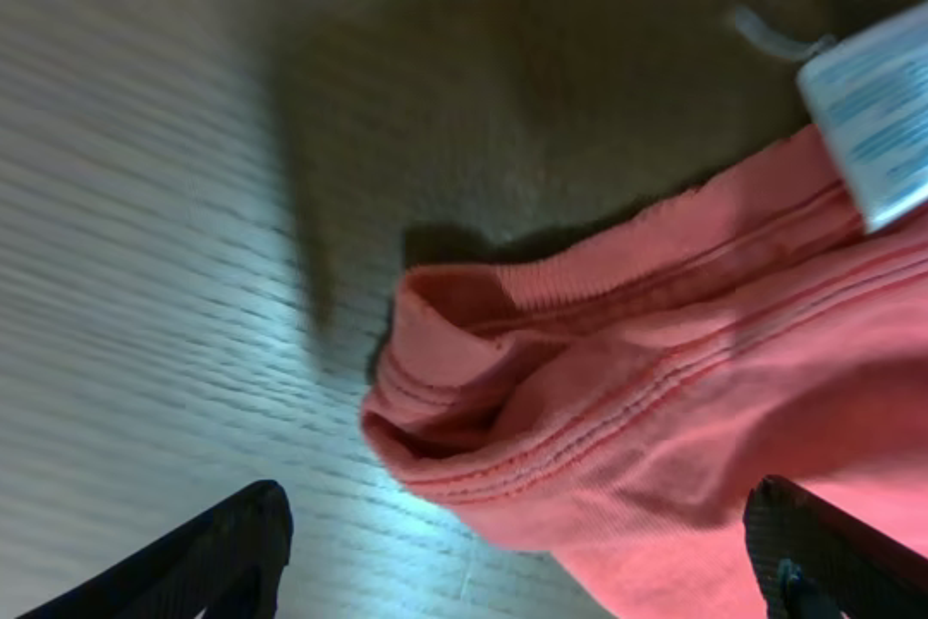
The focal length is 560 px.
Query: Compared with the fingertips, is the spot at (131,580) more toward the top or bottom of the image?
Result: bottom
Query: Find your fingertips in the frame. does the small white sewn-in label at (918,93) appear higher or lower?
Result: higher
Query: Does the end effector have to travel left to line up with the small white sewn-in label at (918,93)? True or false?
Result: false
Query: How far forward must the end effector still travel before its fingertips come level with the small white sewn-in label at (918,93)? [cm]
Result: ~3.6 cm
